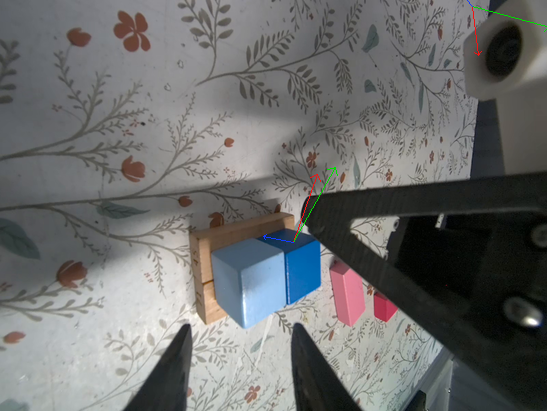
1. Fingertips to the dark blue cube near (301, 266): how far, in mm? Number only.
55
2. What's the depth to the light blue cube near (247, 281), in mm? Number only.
111
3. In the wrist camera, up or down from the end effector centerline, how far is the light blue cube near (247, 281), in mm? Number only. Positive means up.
8
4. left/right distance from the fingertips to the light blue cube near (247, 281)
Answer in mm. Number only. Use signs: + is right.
4
